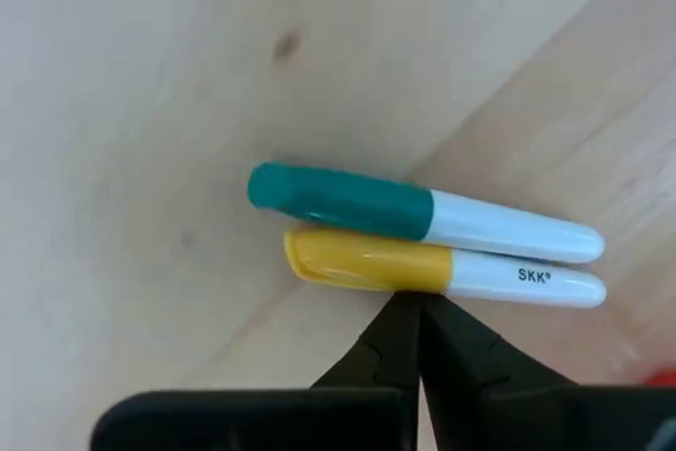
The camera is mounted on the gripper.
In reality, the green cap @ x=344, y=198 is 1 cm wide.
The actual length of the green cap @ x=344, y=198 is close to 4 cm.
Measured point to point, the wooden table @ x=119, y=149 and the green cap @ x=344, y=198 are 5 cm apart.
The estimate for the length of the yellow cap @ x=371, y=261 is 4 cm.
